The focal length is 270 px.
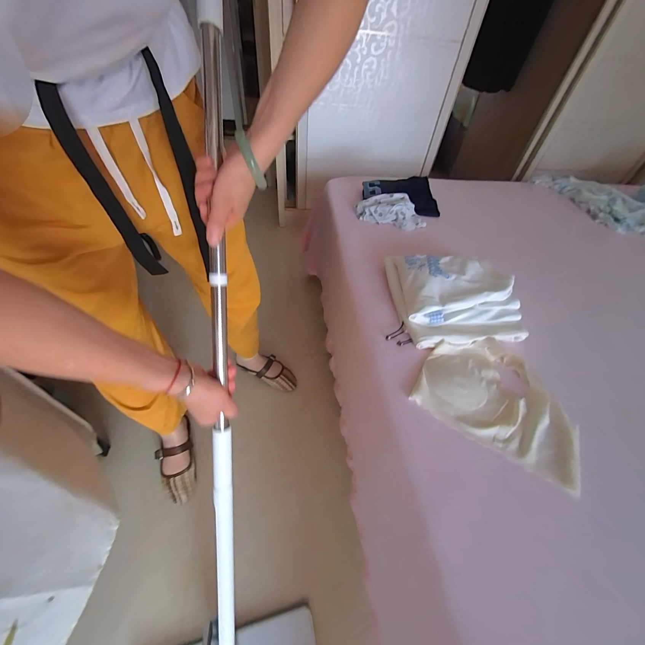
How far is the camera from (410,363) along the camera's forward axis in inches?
21.02

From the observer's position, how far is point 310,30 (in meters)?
0.29

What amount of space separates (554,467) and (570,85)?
1818 millimetres

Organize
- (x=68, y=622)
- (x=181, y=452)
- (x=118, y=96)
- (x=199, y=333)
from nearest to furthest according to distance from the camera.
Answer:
(x=118, y=96)
(x=68, y=622)
(x=181, y=452)
(x=199, y=333)

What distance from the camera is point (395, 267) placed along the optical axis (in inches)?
27.22

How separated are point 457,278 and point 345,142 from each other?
1.15m

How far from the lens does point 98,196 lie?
37.4cm

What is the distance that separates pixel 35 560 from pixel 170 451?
13.43 inches

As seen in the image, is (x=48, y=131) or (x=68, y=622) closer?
(x=48, y=131)

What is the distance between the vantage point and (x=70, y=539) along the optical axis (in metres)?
0.47

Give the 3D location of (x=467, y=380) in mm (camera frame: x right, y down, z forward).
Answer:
(267, 106, 501)

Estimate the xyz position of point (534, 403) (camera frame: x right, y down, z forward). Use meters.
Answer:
(0.383, 0.146, 0.493)

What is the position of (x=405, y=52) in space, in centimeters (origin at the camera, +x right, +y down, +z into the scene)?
(35.7, -116.1, 117.1)

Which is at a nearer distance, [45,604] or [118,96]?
[118,96]

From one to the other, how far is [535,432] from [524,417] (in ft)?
0.09

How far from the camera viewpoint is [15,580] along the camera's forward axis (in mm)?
390

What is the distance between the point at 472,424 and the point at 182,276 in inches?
44.29

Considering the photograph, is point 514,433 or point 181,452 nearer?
point 514,433

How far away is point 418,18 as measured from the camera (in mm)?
1098

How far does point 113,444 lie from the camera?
0.80m

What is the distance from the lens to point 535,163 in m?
1.56

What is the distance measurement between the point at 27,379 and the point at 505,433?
35.89 inches

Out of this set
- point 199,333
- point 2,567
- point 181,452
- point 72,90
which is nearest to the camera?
point 72,90
